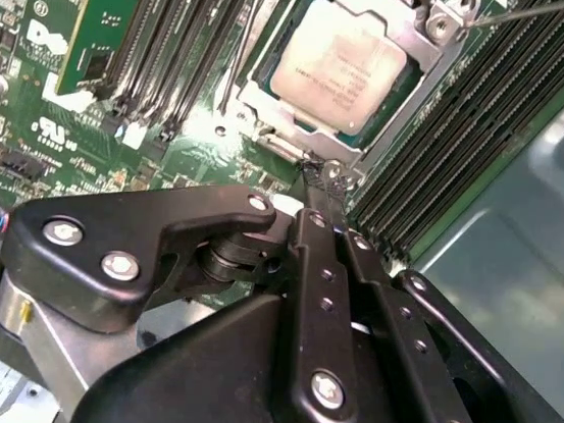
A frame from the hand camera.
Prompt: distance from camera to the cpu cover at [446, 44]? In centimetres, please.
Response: Roughly 15.7 centimetres.

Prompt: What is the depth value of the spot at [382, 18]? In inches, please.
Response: Roughly 5.9 inches.

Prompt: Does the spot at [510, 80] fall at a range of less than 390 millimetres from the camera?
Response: Yep.

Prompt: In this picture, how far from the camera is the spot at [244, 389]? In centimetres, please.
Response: Roughly 6.4 centimetres.

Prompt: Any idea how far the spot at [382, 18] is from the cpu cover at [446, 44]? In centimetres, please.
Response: Roughly 2.8 centimetres.

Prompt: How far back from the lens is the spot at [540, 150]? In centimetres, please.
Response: Roughly 17.5 centimetres.

